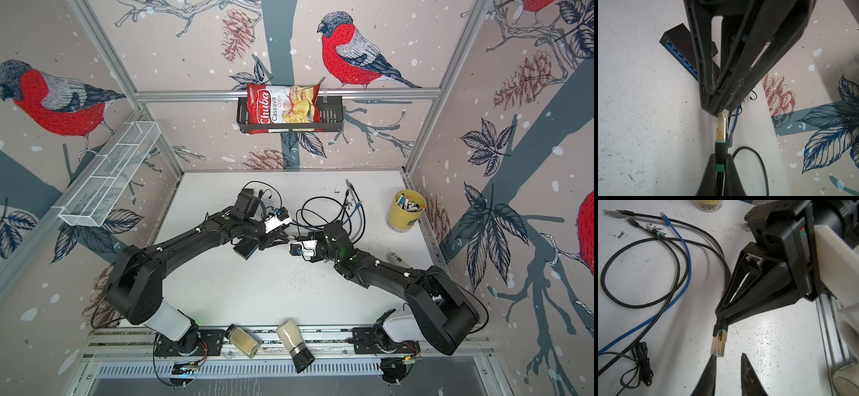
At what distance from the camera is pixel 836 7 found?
47.2 cm

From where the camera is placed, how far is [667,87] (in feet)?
0.654

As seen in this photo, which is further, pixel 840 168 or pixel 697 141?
pixel 840 168

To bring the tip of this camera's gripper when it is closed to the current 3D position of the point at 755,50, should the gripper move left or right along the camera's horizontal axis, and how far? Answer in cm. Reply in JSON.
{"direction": "right", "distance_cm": 2.1}

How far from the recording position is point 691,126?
0.213 meters

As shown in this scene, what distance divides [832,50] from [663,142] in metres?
0.638

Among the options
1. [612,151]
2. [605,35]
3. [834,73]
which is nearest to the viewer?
[612,151]

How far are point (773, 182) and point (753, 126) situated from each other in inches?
6.93

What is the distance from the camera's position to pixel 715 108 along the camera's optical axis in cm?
7.1

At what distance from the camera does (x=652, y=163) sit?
150 millimetres

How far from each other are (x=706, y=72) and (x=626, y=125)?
152mm

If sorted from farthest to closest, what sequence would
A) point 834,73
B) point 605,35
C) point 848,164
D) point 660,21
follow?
1. point 834,73
2. point 848,164
3. point 660,21
4. point 605,35

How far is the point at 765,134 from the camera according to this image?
434mm

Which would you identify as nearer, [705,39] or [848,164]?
[705,39]

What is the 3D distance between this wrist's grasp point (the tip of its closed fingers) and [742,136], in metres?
0.239

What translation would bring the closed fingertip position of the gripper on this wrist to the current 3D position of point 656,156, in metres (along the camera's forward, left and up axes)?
(0.061, 0.099, -0.032)

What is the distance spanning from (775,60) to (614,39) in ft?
0.762

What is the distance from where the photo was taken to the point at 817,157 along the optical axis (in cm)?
44.5

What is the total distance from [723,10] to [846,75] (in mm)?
565

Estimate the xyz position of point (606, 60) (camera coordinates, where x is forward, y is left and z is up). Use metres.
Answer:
(0.143, 0.174, 0.050)

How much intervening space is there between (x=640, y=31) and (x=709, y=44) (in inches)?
8.13

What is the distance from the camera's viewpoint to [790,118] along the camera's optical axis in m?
0.520

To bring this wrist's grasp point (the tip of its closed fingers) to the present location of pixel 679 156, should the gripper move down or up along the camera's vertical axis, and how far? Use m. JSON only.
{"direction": "down", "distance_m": 0.042}

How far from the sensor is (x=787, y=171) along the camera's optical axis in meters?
0.492

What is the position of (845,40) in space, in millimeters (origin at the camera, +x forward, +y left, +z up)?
(443, -438, 204)

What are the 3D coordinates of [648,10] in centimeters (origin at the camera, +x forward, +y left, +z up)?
(21.4, 16.8, 17.0)

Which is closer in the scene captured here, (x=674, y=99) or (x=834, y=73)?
(x=674, y=99)
